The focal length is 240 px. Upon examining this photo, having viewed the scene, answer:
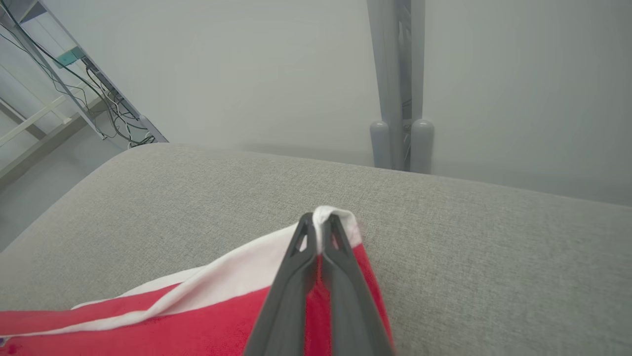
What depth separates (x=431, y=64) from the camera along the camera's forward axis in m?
0.326

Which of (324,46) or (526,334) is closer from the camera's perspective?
(526,334)

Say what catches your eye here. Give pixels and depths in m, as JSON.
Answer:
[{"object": "cushion", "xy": [469, 237], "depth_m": 0.184}, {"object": "shorts", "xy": [197, 331], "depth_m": 0.154}]

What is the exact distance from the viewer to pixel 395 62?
13.94 inches

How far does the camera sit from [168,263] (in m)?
0.237

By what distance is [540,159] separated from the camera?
1.083ft

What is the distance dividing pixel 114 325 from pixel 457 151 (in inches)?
18.64

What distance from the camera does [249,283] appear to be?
0.155 metres

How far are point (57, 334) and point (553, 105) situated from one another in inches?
21.20

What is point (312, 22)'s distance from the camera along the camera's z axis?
35.7 cm

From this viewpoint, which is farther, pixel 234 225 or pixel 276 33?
pixel 276 33

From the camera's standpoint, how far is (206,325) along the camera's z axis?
0.155 metres

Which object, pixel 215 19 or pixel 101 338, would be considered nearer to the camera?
pixel 101 338

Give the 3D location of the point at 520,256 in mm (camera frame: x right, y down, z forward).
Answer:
(146, 56, 165)

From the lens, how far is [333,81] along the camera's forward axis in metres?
0.416

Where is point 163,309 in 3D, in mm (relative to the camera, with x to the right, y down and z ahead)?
(-107, 94, 169)

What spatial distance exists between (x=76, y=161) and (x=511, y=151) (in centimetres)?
210.0

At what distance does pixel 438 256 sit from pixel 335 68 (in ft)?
1.074
